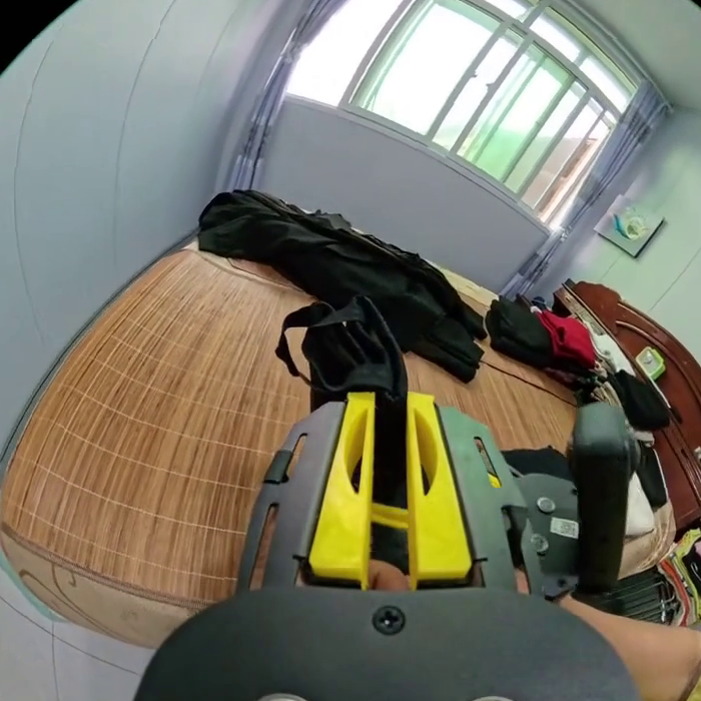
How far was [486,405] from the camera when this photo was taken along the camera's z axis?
3.043 feet

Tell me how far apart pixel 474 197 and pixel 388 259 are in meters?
1.99

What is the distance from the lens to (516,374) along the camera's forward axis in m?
1.22

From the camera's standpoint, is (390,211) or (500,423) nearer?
(500,423)

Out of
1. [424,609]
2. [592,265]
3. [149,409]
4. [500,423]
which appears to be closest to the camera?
[424,609]

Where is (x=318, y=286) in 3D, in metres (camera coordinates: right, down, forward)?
(-0.115, -0.229, 1.016)

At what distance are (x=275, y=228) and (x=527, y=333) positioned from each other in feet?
4.40

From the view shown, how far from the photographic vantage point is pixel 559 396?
1.29m

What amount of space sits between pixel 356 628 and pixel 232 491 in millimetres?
495

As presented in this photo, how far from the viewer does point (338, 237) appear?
3.566ft

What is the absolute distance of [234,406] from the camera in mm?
579

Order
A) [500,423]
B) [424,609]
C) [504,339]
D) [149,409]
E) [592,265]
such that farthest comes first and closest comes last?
[592,265] → [504,339] → [500,423] → [149,409] → [424,609]

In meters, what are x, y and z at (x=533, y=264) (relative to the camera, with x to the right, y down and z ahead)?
(1.996, -1.044, 2.703)

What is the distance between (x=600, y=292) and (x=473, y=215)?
145.6 centimetres

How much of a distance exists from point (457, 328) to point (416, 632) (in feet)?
3.68

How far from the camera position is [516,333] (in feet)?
4.38

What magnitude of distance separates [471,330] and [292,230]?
829mm

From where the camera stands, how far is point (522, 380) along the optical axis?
121.6 cm

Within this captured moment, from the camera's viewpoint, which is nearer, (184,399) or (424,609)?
(424,609)

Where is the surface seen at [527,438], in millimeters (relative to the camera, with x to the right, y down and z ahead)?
(660, 311, 883)

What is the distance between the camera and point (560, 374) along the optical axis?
1447 millimetres

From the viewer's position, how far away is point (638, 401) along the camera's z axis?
3.276 feet

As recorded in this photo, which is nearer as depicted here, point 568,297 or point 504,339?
point 504,339
